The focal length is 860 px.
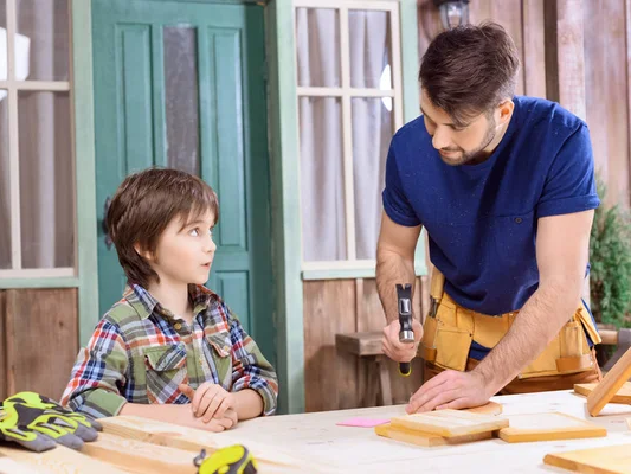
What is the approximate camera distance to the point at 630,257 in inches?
186

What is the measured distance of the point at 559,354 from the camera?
7.72 feet

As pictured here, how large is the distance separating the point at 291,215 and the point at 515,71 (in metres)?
2.24

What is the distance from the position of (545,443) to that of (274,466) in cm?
54

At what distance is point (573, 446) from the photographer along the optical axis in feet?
4.90

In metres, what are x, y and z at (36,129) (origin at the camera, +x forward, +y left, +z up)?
(4.09, 1.34, 0.51)

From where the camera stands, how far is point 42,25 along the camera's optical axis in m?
4.10

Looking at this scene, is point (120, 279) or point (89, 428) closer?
point (89, 428)

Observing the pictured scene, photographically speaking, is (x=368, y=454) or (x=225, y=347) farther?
(x=225, y=347)

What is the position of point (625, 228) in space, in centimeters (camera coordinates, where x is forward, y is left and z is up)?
(479, -174, 5)

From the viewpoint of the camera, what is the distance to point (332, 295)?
441 centimetres

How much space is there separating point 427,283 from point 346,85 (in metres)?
1.13

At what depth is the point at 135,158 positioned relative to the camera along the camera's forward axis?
4.23m

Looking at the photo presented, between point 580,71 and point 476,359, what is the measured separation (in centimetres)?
277

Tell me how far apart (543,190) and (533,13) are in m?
2.93

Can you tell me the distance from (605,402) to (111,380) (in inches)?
42.2

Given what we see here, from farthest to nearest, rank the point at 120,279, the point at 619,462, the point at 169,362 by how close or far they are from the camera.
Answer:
the point at 120,279, the point at 169,362, the point at 619,462

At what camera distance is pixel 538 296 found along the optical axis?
208 cm

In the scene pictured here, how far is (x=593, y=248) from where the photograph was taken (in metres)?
4.71

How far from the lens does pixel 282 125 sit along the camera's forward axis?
4.28 m

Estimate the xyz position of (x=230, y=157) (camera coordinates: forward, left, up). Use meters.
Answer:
(4.37, 0.44, 0.41)

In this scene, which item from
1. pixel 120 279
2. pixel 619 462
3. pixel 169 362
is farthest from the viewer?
pixel 120 279

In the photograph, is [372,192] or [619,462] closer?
[619,462]
